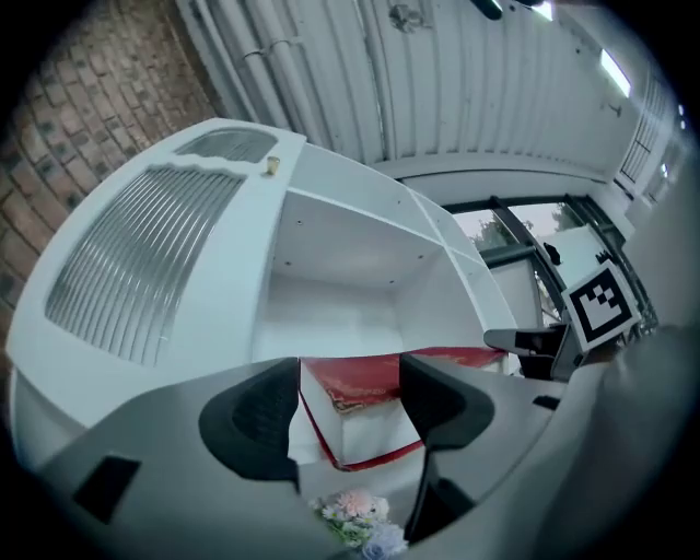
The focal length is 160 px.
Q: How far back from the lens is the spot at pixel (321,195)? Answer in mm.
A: 554 millimetres
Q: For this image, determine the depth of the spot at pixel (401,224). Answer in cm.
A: 57.4 centimetres
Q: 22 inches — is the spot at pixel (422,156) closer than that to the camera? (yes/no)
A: no
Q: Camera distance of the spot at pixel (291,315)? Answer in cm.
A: 39.1 centimetres
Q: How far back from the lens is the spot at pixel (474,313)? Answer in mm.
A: 307 millimetres
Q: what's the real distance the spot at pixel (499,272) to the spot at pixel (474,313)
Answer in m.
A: 1.352 metres
